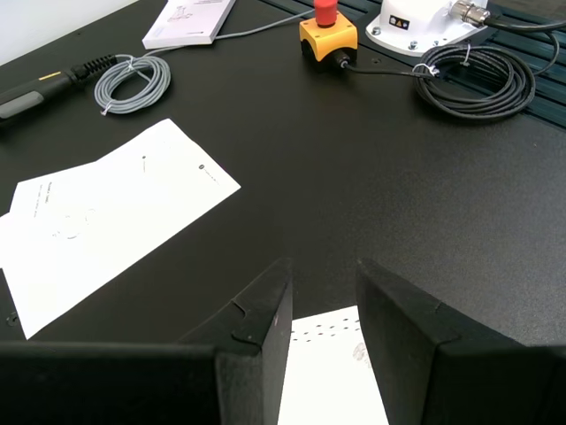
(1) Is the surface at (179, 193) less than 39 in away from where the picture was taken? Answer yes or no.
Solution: yes
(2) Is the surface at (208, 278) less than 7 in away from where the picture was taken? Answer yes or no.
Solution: no
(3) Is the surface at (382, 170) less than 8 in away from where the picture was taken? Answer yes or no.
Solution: no
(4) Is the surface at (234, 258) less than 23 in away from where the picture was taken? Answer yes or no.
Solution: yes
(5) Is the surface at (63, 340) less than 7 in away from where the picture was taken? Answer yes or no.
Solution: no
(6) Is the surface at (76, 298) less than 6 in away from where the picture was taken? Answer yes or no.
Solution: no
